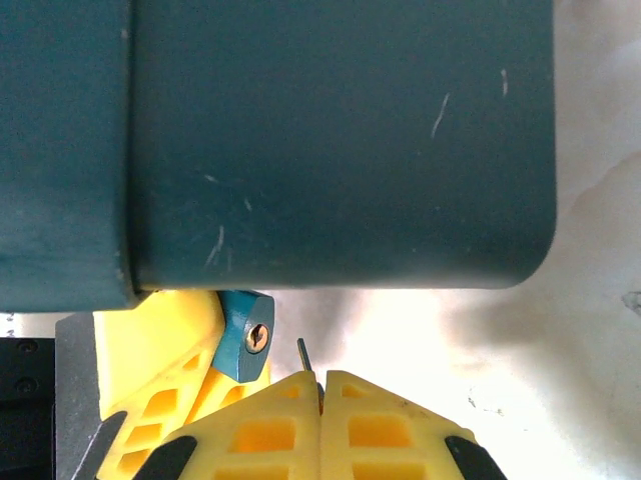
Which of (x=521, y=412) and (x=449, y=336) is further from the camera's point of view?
(x=449, y=336)

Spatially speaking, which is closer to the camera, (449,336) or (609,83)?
(609,83)

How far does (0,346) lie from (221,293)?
91mm

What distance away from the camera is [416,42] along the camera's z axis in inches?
2.21

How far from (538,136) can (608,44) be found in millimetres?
40

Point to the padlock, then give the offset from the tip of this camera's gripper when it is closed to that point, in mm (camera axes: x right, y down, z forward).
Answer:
(242,335), offset (-23, -9, 19)

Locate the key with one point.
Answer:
(302, 352)

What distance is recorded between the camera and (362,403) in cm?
7.4

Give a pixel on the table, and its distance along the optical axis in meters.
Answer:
[601,301], 0.082 meters

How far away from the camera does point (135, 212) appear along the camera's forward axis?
0.173ft

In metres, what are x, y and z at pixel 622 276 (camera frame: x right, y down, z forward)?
(0.061, 0.007, 0.079)

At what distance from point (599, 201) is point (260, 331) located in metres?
0.094

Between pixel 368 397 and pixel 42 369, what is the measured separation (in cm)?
13.2

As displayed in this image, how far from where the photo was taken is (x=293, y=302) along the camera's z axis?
0.224m

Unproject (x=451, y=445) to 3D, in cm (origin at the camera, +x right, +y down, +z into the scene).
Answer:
(2.0, 3.2, 6.1)

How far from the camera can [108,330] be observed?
3.99 inches

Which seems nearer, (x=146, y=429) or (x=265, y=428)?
(x=265, y=428)

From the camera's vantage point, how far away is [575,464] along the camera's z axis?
0.087 m

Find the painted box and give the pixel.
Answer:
(331,150)

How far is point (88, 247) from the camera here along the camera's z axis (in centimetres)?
5.2

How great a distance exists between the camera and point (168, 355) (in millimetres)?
103
